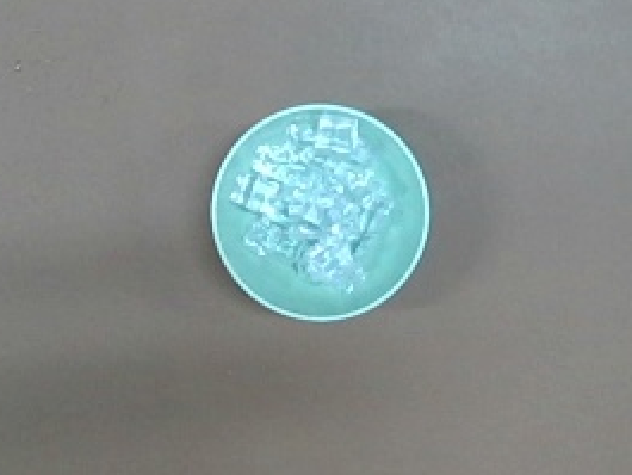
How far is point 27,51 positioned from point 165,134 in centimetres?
10.7

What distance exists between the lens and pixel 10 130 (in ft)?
2.05

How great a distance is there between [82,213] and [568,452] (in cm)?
37.2

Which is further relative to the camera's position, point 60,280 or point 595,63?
point 60,280

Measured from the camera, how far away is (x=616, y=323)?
0.62m

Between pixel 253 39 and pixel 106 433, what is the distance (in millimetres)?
290

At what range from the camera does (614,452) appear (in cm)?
63.4

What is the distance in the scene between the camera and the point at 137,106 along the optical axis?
2.029 feet

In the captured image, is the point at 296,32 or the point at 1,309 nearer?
the point at 296,32

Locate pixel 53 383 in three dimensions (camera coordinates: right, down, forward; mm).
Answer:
(-181, 101, 650)

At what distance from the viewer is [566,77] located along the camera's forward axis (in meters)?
0.60

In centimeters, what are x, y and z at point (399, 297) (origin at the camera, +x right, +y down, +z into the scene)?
(5.7, 4.0, 62.7)

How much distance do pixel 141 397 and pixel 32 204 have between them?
0.15m

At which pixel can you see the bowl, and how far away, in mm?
(237, 237), 593 mm

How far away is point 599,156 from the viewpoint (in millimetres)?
605

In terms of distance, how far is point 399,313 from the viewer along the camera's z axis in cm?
62.8

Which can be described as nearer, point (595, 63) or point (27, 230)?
point (595, 63)

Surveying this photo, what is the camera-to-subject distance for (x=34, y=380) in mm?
650
